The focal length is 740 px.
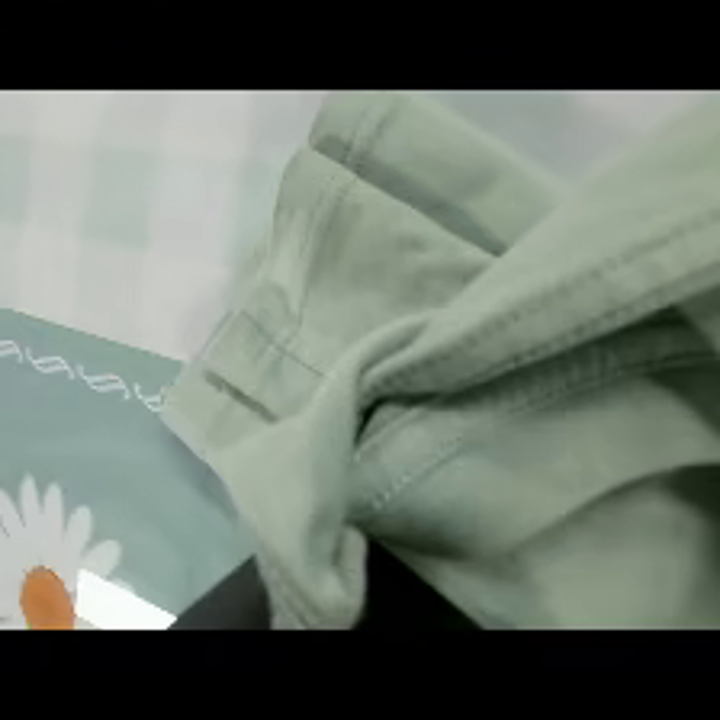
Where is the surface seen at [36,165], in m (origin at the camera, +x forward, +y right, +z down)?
(0.347, -0.129, -0.111)

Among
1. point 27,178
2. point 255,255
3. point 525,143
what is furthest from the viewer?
point 27,178

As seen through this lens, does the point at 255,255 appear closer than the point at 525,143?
No

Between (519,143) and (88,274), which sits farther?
(88,274)

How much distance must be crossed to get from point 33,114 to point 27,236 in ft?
0.184

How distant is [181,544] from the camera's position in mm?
313

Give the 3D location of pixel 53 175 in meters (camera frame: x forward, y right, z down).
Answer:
(0.341, -0.120, -0.104)

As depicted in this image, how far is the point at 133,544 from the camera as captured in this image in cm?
33.0

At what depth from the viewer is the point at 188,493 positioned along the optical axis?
30.9cm

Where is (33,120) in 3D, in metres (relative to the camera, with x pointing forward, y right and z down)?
(0.345, -0.130, -0.131)

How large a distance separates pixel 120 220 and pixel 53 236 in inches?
1.81

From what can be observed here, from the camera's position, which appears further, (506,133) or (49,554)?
(49,554)

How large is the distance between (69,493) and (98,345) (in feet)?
0.243

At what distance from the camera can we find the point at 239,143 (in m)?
0.280

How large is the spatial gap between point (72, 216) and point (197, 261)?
0.263 feet

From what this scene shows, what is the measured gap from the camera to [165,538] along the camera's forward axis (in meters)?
0.318

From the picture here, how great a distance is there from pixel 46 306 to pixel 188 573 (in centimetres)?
14.5

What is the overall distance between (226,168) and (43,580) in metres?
0.221

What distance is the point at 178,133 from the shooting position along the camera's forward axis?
29.6cm

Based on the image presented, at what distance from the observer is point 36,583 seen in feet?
1.210

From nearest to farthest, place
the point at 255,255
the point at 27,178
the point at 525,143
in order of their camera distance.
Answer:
the point at 525,143 → the point at 255,255 → the point at 27,178

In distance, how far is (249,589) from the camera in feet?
0.487

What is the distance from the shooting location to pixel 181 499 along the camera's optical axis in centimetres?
31.1
